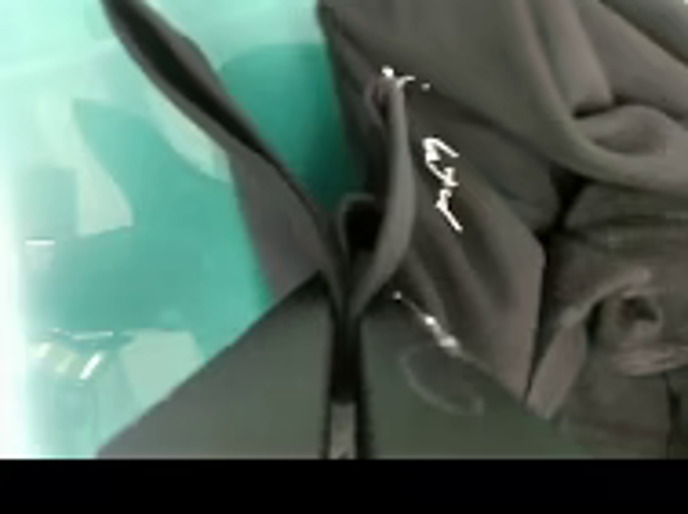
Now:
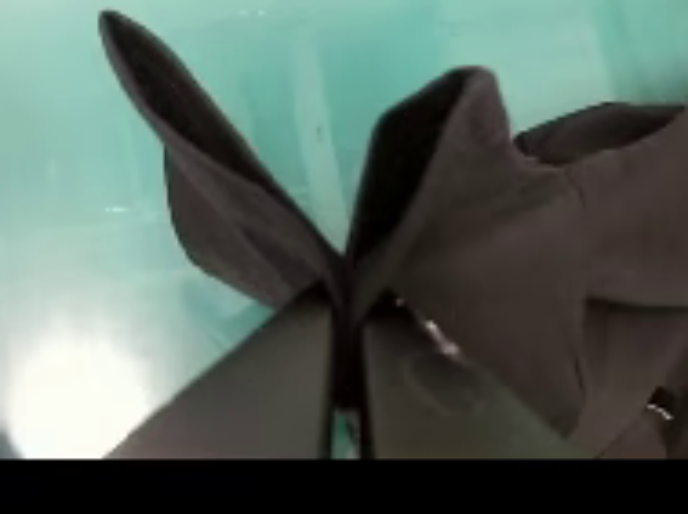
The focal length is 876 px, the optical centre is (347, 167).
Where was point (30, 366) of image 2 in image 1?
out of view
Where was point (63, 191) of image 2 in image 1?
out of view
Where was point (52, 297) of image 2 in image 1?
out of view
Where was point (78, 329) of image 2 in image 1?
out of view
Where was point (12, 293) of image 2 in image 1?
out of view
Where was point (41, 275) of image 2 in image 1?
out of view
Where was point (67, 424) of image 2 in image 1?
out of view
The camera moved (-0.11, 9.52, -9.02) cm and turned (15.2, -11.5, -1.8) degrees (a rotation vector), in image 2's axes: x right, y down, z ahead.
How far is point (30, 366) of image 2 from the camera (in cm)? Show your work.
Match in image 1: out of view, so can't triangulate
Depth by eye ≈ 38.1 cm
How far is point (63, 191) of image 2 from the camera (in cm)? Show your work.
Match in image 1: out of view, so can't triangulate
Depth by eye ≈ 41.2 cm
